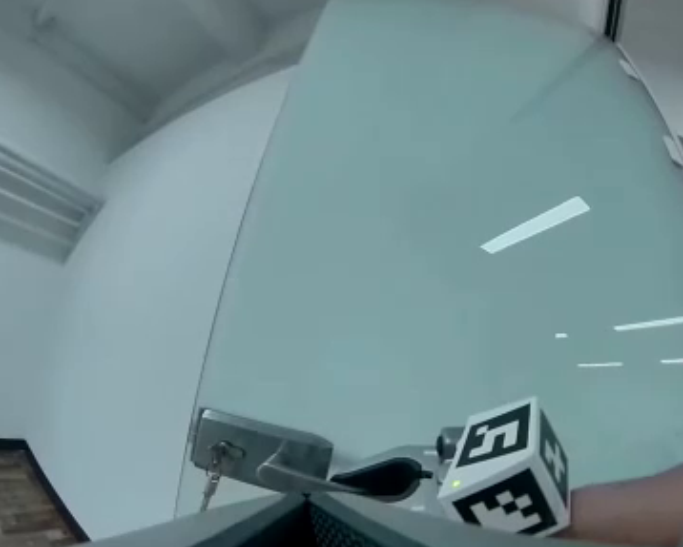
The real-world distance between the point at x=178, y=281 and the point at x=180, y=121 is approximately 1.23 meters.
The real-world distance between the point at x=54, y=490 and the point at x=191, y=88 is approximately 3.03 meters.
The real-world distance between the point at x=271, y=94 and the point at x=88, y=387 is approximately 1.65 meters.
The depth of the point at x=180, y=121 minus the depth of the point at x=178, y=281 comes out to 0.61 meters.
Of the point at x=191, y=88 and the point at x=271, y=94, nearest the camera position is the point at x=271, y=94.
